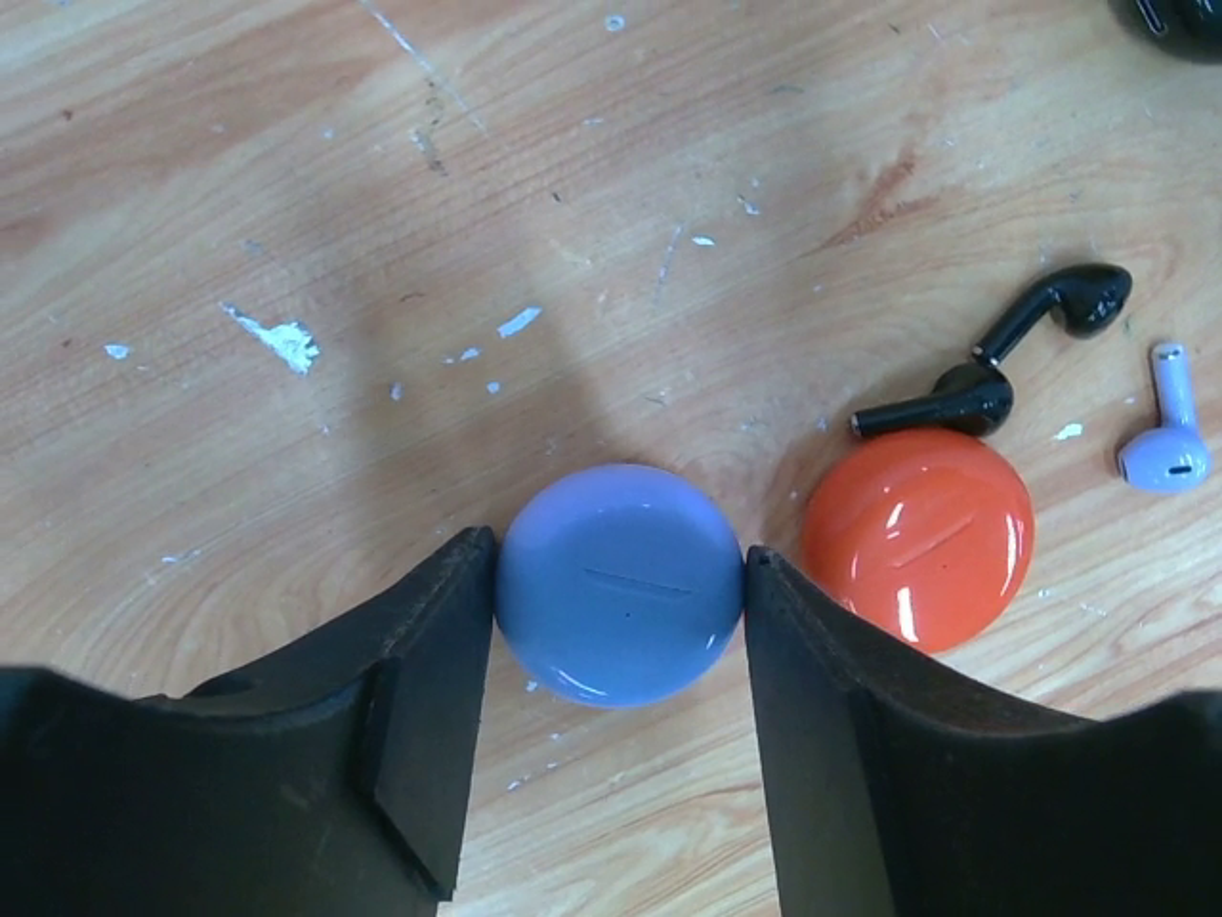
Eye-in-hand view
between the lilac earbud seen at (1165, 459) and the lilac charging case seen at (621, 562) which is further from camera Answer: the lilac earbud
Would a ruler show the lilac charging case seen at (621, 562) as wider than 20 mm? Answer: yes
